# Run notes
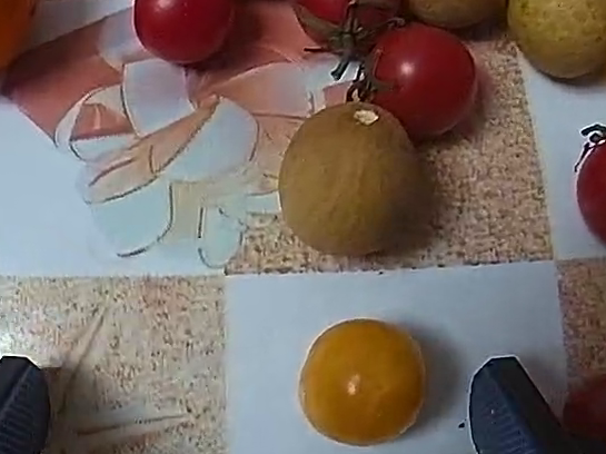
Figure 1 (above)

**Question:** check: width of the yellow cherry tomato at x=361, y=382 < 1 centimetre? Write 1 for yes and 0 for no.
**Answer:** 0

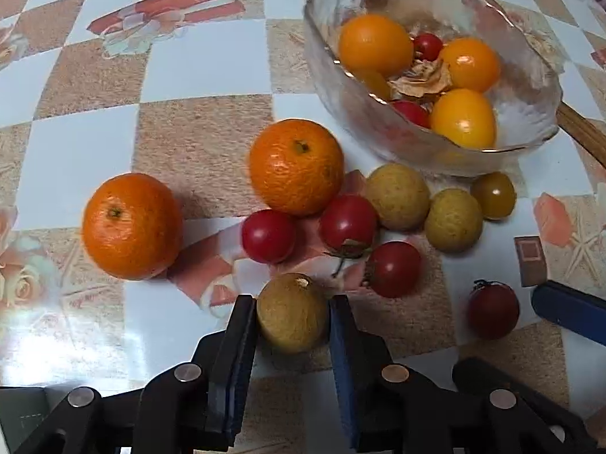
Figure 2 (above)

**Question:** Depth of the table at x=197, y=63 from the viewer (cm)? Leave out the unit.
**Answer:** 17.2

